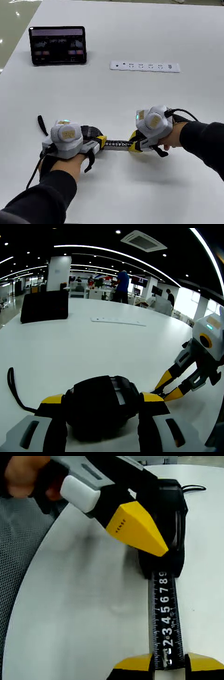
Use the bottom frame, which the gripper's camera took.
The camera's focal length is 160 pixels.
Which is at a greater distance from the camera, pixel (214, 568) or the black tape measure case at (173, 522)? Pixel (214, 568).
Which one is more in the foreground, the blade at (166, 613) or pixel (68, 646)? The blade at (166, 613).
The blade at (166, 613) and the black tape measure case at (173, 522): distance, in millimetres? 76 mm.
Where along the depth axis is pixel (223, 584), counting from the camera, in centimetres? 13.5 cm.
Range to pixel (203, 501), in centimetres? 23.6 cm.
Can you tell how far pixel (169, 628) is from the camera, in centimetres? 11.3 cm.
